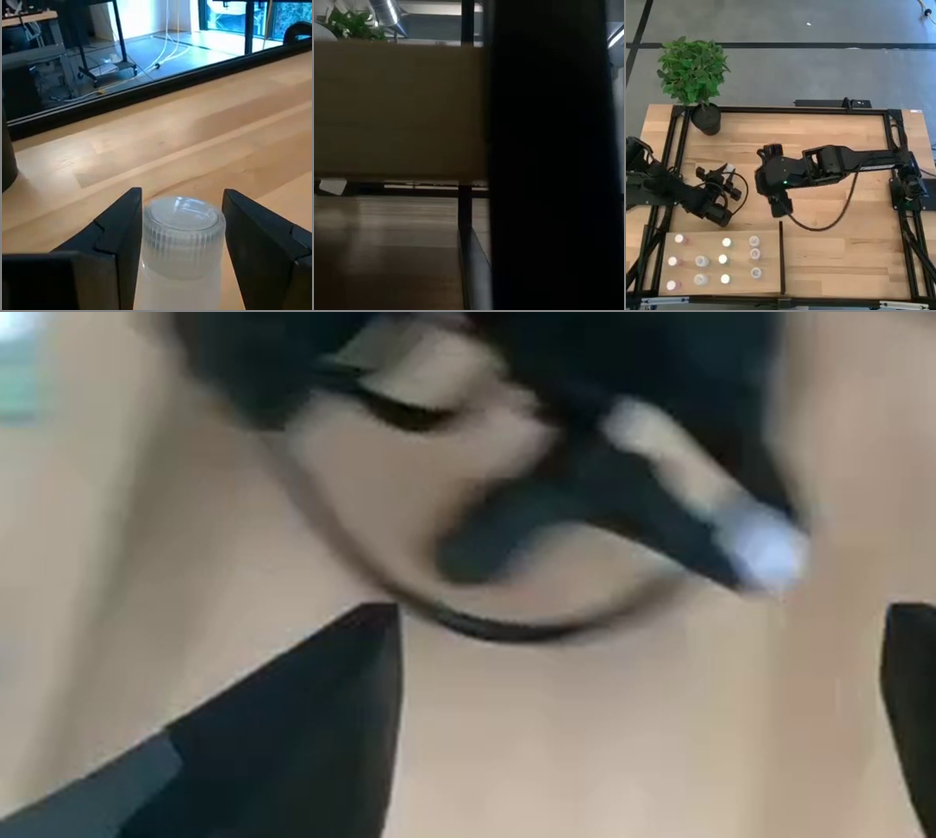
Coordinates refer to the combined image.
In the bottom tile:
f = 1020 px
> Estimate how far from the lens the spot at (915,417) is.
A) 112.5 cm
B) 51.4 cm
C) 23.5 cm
B)
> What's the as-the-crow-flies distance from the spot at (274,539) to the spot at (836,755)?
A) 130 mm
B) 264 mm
B)
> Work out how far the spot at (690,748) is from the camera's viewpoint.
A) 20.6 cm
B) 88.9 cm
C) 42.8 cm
C)
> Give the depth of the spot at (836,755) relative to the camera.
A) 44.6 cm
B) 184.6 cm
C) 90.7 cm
A)
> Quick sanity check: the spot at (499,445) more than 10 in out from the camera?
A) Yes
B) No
A)
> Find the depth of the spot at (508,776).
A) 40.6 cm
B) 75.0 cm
A)
